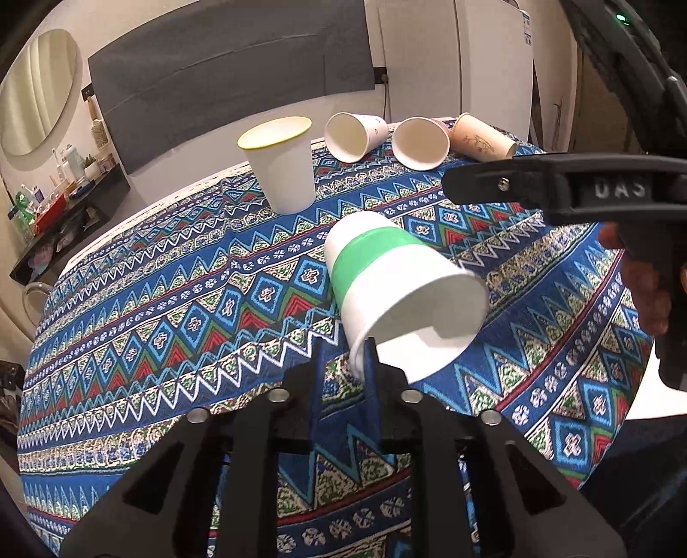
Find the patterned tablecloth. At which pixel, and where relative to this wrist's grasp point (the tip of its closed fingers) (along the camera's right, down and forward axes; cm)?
(172,326), offset (-14.1, 0.4, 5.5)

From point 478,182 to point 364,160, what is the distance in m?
0.289

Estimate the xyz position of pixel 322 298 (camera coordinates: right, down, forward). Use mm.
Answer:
(-14, 13, 189)

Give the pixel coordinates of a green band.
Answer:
(372, 250)

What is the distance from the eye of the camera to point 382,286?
4.23 inches

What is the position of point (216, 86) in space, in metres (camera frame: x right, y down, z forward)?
(-0.480, -0.733, 0.719)

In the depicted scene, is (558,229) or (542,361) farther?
(558,229)

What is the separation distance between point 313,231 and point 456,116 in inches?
34.28

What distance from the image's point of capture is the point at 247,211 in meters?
0.290

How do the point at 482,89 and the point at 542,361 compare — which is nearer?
the point at 542,361

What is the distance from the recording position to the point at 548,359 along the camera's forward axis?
5.02 inches

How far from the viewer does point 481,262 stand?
7.57 inches

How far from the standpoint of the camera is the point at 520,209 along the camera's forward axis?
238mm

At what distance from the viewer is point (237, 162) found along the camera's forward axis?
0.974 meters

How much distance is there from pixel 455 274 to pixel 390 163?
0.282 metres

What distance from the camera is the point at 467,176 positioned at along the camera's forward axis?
103mm

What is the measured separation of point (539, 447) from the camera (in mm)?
92

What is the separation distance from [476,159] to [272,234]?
30.2 cm
